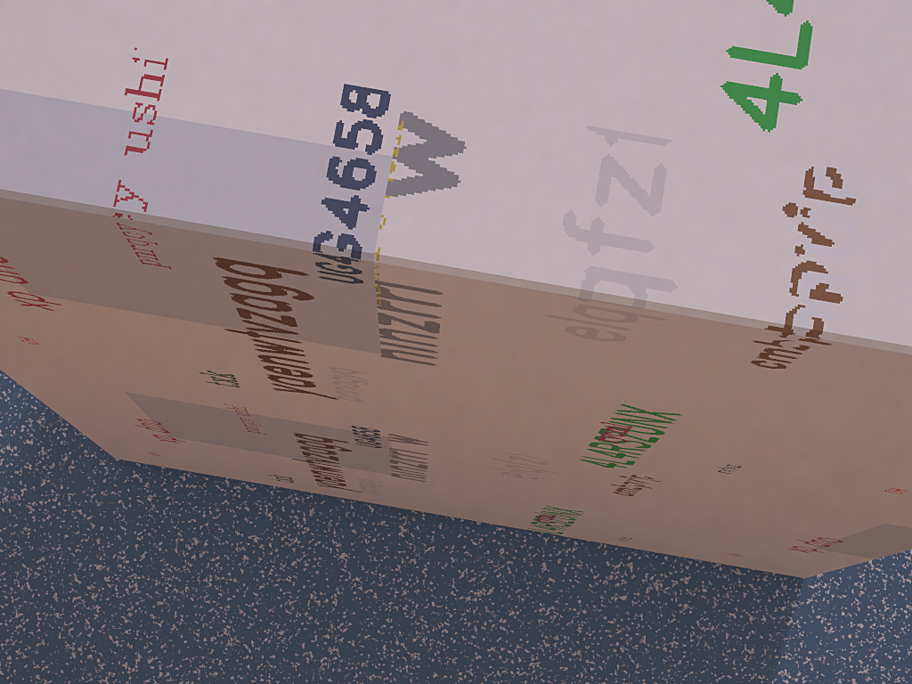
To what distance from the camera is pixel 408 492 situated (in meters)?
0.448

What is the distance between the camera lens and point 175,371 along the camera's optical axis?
316 mm

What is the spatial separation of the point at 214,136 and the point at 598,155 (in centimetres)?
4.6

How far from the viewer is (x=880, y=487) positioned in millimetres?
308

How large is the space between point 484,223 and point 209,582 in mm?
298

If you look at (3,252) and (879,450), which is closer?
(3,252)

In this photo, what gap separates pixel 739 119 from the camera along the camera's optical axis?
0.210 meters

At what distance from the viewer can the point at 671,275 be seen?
0.676 ft

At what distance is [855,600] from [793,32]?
30.5cm

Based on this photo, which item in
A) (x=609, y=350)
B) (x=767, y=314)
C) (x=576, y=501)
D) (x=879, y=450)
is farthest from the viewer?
(x=576, y=501)

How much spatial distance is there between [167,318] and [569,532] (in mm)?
229

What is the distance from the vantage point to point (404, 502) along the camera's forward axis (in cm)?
47.3

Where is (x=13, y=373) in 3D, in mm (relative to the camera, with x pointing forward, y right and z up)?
(355, -89, -6)

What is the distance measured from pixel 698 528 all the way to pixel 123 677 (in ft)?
0.552

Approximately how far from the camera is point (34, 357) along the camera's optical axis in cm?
32.8

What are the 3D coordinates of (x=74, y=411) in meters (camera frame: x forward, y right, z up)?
(0.399, -0.086, -0.016)

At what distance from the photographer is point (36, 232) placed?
0.727ft

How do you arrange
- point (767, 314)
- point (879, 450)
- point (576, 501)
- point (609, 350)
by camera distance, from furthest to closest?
1. point (576, 501)
2. point (879, 450)
3. point (609, 350)
4. point (767, 314)

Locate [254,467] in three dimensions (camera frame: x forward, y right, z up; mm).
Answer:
(450, -52, -32)

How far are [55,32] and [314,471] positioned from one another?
0.237m

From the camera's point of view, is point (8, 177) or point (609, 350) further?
point (609, 350)

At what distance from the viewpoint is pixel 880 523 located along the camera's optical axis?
352 mm

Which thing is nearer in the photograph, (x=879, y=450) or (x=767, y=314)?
(x=767, y=314)
